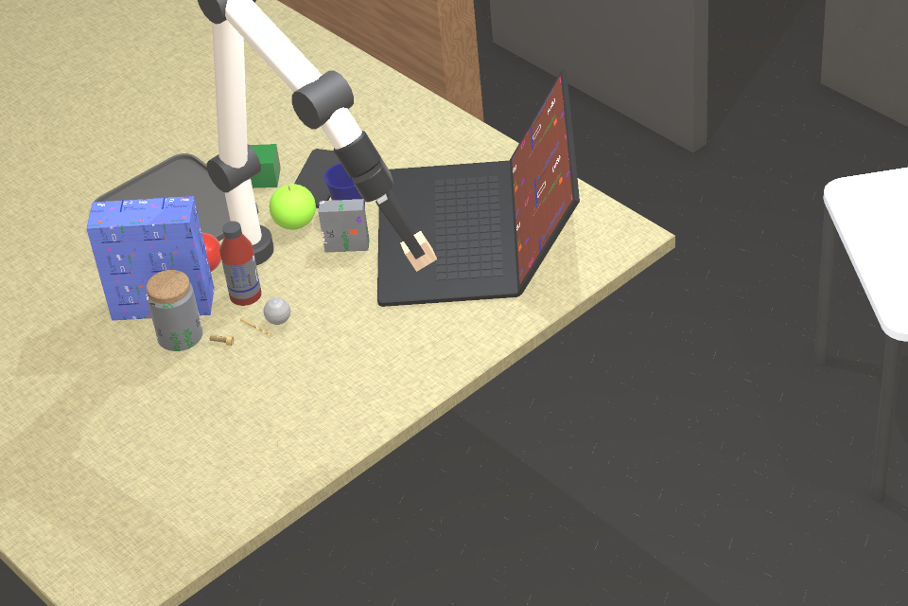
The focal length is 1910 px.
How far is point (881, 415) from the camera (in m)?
3.501
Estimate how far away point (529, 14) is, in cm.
467.6
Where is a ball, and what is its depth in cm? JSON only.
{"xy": [276, 311], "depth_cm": 311.2}
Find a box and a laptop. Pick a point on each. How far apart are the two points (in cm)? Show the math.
Box: at (148, 251), depth ≈ 307.8 cm
Laptop: at (484, 216), depth ≈ 328.3 cm
Gap in the image plane ≈ 54.9 cm
Depth gap = 328.3 - 307.8 = 20.5 cm
Total distance = √(gap in the image plane² + depth gap²) = √(54.9² + 20.5²) = 58.6 cm
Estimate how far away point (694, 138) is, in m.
4.441
